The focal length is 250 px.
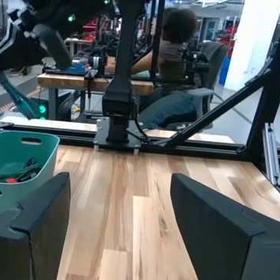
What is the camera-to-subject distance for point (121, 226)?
41.5 centimetres

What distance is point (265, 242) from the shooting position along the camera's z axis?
6.0 centimetres

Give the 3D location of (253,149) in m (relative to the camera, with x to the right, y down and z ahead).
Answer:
(0.282, 0.025, 0.676)

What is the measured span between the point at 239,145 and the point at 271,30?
3791 mm

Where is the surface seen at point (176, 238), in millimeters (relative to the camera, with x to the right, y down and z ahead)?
(56, 157, 410)

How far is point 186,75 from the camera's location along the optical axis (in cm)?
150.9

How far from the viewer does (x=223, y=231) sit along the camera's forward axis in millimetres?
73

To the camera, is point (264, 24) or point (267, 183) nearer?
point (267, 183)

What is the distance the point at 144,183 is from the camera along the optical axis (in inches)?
21.37

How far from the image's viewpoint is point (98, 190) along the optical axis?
0.498 metres

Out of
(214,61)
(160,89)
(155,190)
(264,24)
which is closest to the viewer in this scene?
(155,190)

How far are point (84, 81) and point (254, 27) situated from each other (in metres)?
3.204

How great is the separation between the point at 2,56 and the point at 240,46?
4154 millimetres

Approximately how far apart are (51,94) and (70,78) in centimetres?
17.5

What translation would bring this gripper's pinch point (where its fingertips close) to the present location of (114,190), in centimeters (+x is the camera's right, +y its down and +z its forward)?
(-4.8, 8.3, 39.5)

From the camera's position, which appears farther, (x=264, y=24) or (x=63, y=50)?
(x=264, y=24)

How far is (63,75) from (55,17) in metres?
1.402

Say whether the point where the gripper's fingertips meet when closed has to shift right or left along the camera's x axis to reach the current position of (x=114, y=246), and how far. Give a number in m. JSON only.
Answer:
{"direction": "left", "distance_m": 0.034}

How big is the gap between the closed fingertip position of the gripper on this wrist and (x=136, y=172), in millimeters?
473

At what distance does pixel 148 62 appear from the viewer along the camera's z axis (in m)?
1.476

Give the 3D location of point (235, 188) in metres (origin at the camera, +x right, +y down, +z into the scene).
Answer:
(0.201, 0.103, 0.571)

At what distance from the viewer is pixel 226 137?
0.814m

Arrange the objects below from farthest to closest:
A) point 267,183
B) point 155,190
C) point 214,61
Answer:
point 214,61 → point 267,183 → point 155,190

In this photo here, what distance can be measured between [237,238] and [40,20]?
367mm

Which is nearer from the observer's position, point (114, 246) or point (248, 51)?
point (114, 246)

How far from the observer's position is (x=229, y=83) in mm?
4153

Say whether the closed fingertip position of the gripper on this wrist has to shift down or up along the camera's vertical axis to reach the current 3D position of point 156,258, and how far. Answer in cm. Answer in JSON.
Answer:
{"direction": "down", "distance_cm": 15.1}
